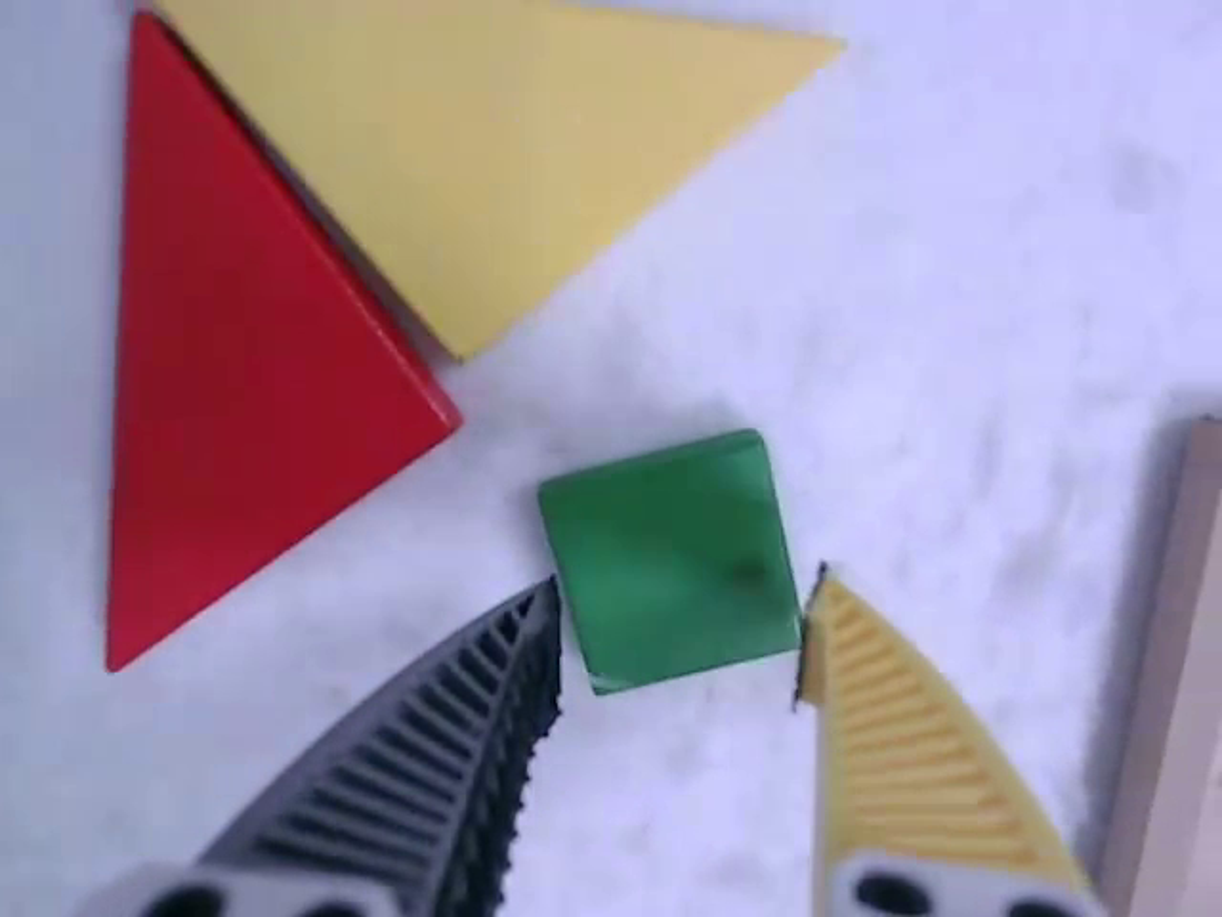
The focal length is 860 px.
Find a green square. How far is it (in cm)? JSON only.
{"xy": [669, 554], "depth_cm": 13.3}
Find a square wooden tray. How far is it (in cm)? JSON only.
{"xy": [1169, 709], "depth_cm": 14.2}
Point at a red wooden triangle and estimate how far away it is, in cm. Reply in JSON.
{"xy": [251, 365], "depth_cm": 12.5}
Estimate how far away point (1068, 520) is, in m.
0.143
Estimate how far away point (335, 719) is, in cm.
14.8
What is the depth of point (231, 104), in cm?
12.0
